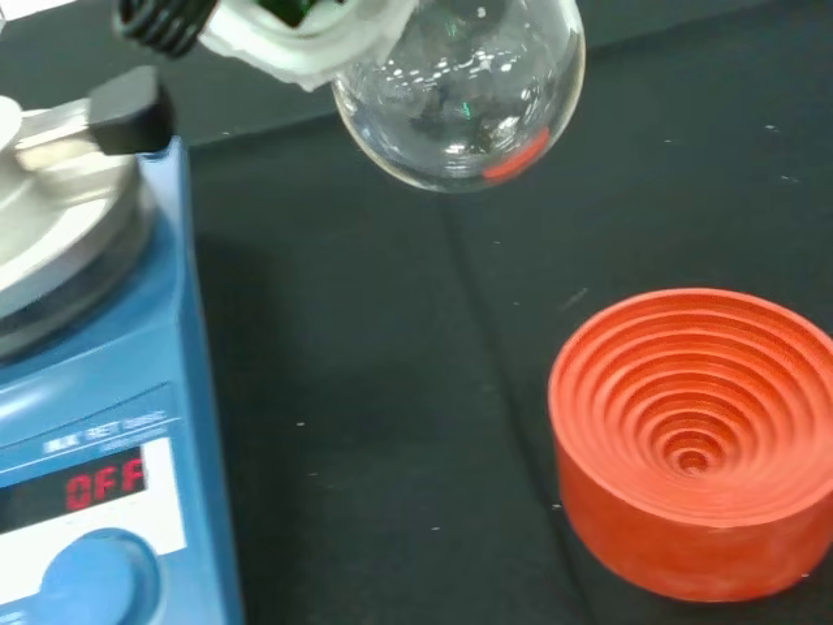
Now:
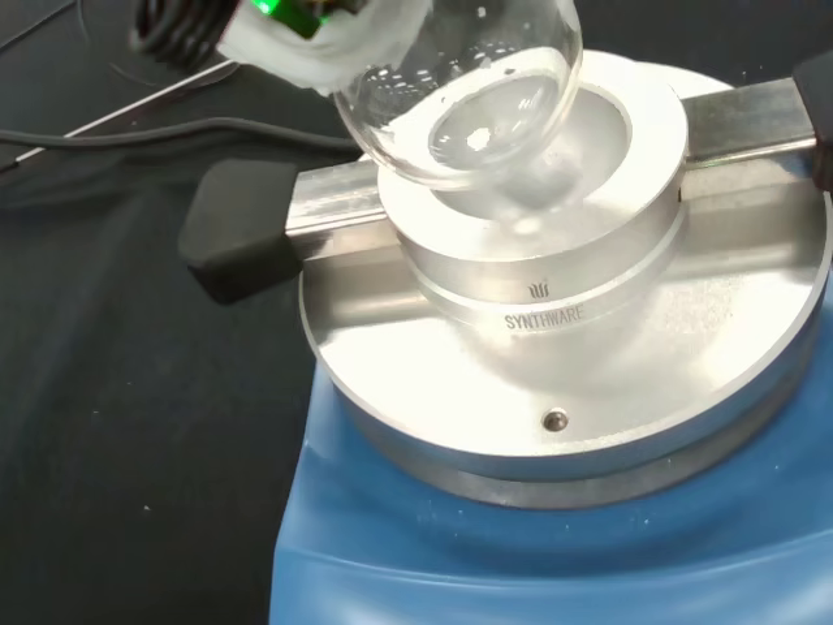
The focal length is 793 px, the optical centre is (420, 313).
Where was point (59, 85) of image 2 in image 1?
out of view
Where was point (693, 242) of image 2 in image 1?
[43, 198]
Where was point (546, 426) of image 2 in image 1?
out of view
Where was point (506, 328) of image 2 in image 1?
out of view
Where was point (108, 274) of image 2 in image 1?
out of view
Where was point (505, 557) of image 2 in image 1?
out of view
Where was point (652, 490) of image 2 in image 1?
[18, 345]
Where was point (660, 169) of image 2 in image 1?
out of view
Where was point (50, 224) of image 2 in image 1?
out of view
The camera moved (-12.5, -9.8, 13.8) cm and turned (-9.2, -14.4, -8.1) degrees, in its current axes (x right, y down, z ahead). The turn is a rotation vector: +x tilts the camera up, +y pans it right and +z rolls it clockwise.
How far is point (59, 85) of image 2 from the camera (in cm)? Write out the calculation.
Same point in image 1: out of view, so can't triangulate
Depth ≈ 55.3 cm
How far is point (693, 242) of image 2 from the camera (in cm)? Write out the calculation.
Same point in image 1: (43, 198)
Lens distortion: small
With the camera's turn undone = (43, 198) rotated by (9.2, 14.4, 8.1) degrees = (283, 41)
Disparity in x = 283 - 693 = -410 px
Pixels from centre = 283 - 420 = -137 px
Depth = (focal length · move right - pixels from centre · move ahead) / disparity = (793 · (-12.5) - (-137) · 13.8) / (-410) = (-9912.5 - (-1890.6)) / (-410) = -8021.9 / (-410) = 19.6 cm
